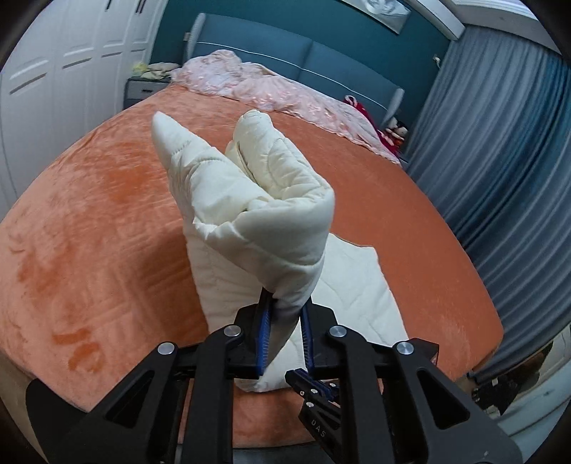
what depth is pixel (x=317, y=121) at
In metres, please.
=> Depth: 1.29 m.
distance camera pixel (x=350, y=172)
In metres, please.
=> It's roughly 0.88 m from the lens.
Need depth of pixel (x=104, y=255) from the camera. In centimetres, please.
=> Close to 26 cm.
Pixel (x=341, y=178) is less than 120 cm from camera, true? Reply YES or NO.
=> YES
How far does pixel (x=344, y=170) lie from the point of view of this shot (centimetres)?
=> Its depth is about 87 cm.
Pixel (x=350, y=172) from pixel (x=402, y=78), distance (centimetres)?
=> About 164 cm apart.
